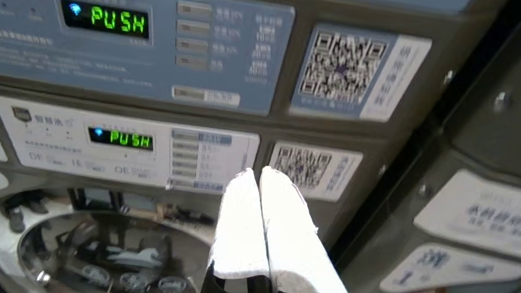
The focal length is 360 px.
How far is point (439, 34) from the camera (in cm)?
29.3
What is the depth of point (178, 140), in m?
0.393
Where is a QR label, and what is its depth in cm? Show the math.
Position in the image: (346, 54)
Endpoints: (307, 60), (375, 73)
Apparent size = √((375 − 307)² + (73 − 60)²) = 69 px
Physical size ≈ 6.3 cm
Distance from the camera = focal length × physical size / apparent size = 360 × 6.3 / 69 = 32.9 cm
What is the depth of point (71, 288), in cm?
76.3
